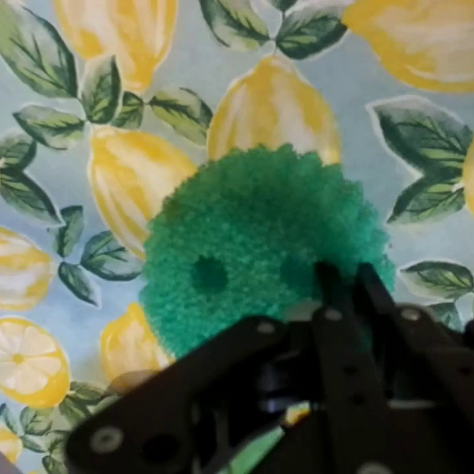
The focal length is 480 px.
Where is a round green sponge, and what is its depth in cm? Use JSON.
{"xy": [268, 214], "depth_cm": 15.8}
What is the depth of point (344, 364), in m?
0.099
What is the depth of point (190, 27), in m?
0.229
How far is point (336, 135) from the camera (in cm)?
23.0
